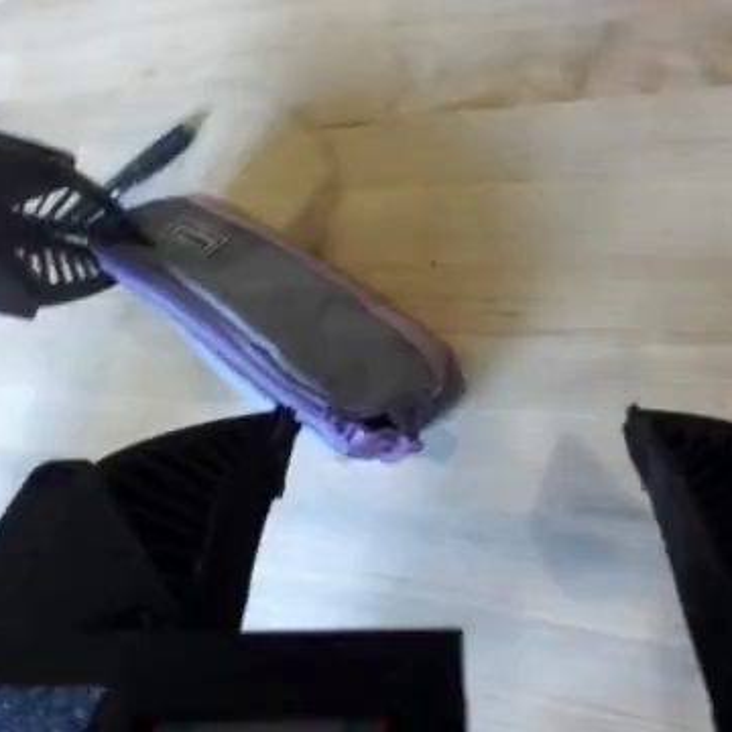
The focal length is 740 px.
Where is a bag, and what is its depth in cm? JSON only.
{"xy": [289, 328], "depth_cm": 36.4}
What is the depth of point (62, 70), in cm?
57.5
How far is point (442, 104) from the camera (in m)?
0.446
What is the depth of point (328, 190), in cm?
46.7
